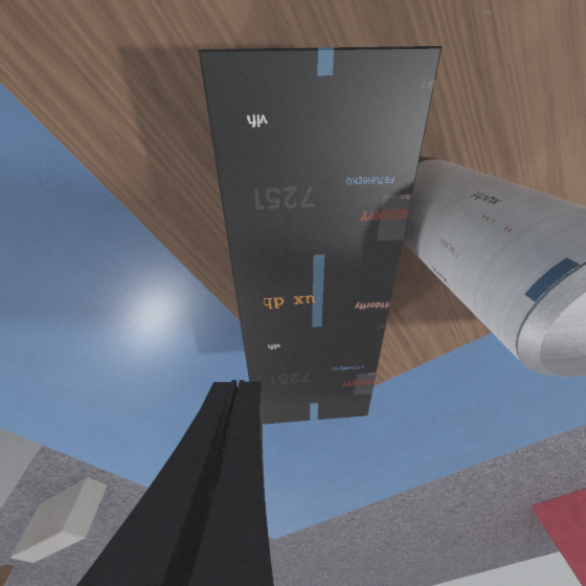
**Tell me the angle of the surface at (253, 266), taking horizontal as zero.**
0°

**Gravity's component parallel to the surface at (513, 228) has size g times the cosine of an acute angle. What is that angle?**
0°

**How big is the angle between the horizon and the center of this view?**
56°

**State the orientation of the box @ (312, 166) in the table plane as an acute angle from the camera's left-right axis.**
89°

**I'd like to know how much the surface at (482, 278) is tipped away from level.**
90°

